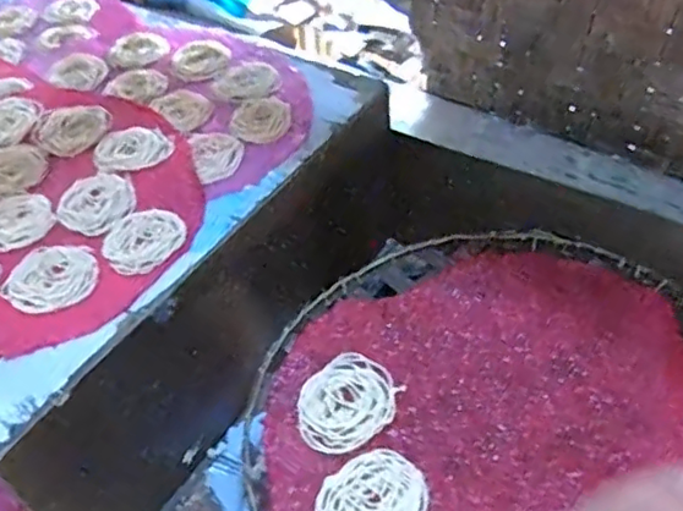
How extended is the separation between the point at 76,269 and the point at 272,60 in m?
0.355

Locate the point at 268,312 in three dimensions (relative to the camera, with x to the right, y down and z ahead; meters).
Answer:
(-0.074, 0.058, 0.698)

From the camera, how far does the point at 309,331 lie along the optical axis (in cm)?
55.3

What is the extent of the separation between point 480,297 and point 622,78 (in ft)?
1.282

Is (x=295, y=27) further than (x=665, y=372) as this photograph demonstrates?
Yes

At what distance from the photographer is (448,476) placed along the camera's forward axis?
1.546 feet

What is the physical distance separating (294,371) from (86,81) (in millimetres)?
453

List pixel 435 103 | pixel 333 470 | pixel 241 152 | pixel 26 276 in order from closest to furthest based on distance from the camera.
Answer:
pixel 333 470, pixel 26 276, pixel 241 152, pixel 435 103

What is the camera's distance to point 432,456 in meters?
0.482

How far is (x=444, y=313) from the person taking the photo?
0.569 meters

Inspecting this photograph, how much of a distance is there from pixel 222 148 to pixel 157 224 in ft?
0.378

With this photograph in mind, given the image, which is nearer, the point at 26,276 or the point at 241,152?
the point at 26,276

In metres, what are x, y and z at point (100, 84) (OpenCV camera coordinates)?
(-0.270, -0.192, 0.775)

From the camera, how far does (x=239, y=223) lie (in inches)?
24.00

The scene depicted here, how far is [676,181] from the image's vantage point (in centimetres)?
84.1

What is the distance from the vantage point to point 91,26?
0.870m

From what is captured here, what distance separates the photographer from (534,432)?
491 millimetres

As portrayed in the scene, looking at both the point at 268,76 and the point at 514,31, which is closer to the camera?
the point at 268,76

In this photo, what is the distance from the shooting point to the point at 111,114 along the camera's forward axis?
726 mm

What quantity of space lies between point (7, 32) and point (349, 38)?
0.489m

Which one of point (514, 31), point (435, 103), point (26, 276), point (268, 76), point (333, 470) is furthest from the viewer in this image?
point (435, 103)

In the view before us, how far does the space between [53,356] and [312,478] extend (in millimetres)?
218

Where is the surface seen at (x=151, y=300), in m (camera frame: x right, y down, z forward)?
(-0.153, 0.036, 0.555)
